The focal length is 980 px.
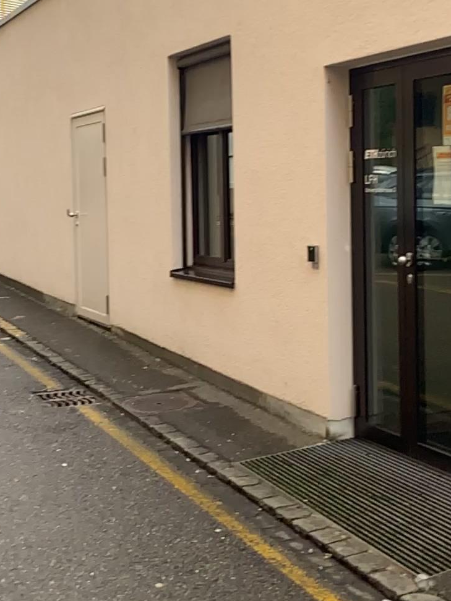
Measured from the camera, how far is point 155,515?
4691mm

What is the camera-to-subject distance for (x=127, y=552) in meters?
4.25

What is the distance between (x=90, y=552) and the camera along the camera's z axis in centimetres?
424

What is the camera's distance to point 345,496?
484 cm

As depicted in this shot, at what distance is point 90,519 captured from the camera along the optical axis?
463 cm
